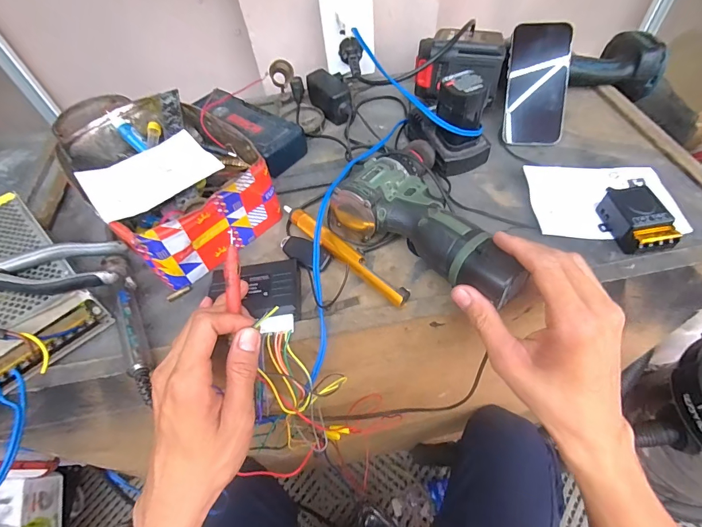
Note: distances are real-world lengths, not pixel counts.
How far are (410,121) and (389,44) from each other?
0.174 meters

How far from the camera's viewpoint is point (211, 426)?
265mm

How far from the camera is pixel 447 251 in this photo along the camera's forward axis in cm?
32.0

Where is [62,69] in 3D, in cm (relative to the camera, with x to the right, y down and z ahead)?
(-50.0, -33.6, 65.0)

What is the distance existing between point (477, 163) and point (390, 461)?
0.715 metres

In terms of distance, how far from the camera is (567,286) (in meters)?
0.262

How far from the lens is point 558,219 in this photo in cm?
39.1

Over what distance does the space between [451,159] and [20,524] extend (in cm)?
84.6

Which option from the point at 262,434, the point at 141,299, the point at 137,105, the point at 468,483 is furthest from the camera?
the point at 468,483

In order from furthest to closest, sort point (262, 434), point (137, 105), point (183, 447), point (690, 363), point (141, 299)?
point (690, 363) > point (137, 105) > point (262, 434) > point (141, 299) > point (183, 447)

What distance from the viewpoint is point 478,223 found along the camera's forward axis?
415 mm

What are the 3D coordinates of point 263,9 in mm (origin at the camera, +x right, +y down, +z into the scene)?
(-126, -366, 540)

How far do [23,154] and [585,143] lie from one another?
899mm

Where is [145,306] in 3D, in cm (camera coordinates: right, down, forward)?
(-20.9, 4.4, 38.2)

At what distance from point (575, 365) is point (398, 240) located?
205 mm

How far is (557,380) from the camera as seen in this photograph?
0.262 metres

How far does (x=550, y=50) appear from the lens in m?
0.461

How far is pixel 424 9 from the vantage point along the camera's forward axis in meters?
0.552

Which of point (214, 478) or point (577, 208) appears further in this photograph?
point (577, 208)

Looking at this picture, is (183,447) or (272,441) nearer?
(183,447)

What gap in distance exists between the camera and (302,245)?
1.338 feet

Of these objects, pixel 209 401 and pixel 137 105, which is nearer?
pixel 209 401

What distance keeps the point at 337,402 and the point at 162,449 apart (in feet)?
0.832
